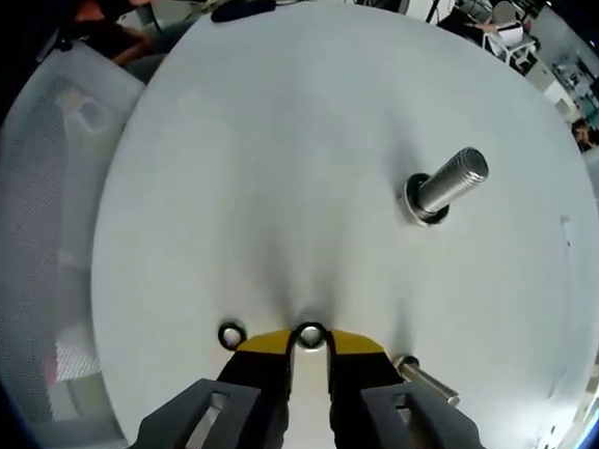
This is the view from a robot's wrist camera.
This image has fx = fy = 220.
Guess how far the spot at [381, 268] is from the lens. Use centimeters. 12.7cm
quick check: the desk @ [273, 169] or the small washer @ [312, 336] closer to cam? The small washer
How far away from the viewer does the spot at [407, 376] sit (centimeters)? 9.2cm
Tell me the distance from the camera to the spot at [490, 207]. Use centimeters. 13.8cm
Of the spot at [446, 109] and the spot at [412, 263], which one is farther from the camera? The spot at [446, 109]
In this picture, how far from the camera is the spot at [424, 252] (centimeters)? 12.9cm
